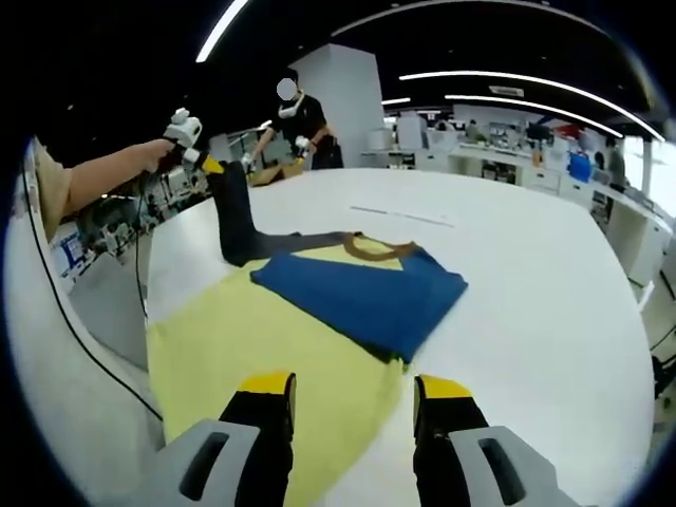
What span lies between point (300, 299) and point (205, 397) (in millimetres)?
175

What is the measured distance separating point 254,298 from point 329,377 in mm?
178

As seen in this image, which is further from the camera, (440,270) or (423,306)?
(440,270)

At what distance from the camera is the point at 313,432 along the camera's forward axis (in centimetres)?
14.7

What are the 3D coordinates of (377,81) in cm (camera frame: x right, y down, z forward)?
(45.6, -295.9, 259.4)

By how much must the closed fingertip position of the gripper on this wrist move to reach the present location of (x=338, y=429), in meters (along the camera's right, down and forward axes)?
(-0.019, 0.073, 0.020)

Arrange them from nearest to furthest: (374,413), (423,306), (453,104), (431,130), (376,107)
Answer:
(374,413)
(423,306)
(431,130)
(376,107)
(453,104)

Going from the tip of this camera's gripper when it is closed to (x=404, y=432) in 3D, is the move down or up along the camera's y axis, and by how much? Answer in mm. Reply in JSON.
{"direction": "down", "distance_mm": 71}

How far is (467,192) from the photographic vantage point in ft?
1.98

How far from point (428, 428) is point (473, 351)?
15.6 cm

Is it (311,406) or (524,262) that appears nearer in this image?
(311,406)

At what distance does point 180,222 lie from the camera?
995 mm

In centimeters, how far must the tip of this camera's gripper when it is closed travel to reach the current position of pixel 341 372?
8.0

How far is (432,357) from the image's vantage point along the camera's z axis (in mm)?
190

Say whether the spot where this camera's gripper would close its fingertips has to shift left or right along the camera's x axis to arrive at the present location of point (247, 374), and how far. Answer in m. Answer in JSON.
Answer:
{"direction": "left", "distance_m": 0.118}

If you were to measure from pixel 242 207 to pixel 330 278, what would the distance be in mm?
254

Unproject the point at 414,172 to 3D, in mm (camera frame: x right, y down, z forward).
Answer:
(301, -442, 926)

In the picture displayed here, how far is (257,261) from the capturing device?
1.299 feet

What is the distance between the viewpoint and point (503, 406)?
0.13 m

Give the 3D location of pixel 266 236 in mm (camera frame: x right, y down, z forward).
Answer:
(-184, -75, 477)

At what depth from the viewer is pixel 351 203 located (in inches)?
24.86

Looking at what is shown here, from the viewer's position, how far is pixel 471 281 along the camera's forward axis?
264 mm

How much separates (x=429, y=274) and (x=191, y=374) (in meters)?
0.33

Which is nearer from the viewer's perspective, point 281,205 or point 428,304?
point 428,304

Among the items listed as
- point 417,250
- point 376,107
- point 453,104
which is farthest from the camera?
point 453,104

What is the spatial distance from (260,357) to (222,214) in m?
0.32

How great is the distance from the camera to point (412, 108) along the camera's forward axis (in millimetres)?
4262
